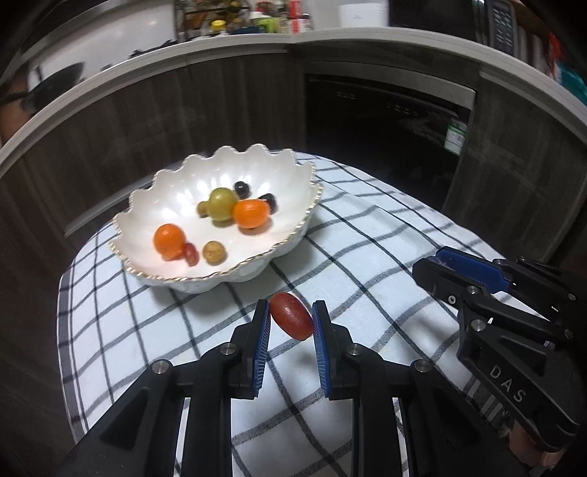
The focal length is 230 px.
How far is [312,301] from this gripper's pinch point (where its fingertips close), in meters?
0.099

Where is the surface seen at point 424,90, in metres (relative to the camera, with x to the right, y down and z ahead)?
(0.320, -0.383, 0.368)

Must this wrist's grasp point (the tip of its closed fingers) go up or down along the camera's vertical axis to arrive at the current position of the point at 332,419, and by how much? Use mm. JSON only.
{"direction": "down", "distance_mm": 101}

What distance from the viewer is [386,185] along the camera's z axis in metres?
0.356

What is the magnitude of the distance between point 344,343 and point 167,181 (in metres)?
0.366

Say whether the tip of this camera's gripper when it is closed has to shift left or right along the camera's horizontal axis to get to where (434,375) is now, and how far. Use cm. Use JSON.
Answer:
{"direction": "right", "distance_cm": 4.9}

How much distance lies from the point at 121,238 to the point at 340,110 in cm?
70.0

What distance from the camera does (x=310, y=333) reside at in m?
0.117

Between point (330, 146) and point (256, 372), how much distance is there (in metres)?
0.821

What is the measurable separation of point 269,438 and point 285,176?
0.326 meters

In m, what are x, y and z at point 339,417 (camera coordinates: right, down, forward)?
(0.040, 0.135, 0.143)

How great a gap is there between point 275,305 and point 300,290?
123 mm

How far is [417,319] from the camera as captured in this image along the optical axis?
0.196 meters

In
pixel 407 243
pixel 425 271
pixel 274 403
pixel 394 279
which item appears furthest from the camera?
pixel 407 243

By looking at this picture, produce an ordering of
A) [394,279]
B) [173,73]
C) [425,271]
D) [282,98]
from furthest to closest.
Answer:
[282,98]
[173,73]
[394,279]
[425,271]

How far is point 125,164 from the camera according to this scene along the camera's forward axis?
51.2 cm

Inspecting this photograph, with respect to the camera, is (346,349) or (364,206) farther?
(364,206)

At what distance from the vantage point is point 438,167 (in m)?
0.466

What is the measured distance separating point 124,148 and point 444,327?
2.646ft

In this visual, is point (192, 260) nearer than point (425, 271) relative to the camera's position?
No

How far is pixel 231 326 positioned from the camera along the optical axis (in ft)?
0.689

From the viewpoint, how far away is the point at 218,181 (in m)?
0.362

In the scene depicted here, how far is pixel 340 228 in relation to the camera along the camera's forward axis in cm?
29.4

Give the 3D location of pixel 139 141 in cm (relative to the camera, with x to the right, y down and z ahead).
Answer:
(-45.0, -32.2, 50.2)

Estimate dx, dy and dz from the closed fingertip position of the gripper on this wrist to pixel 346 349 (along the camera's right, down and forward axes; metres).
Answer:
(0.021, 0.002, -0.054)

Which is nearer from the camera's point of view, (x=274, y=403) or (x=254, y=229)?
(x=274, y=403)

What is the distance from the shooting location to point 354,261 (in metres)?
0.255
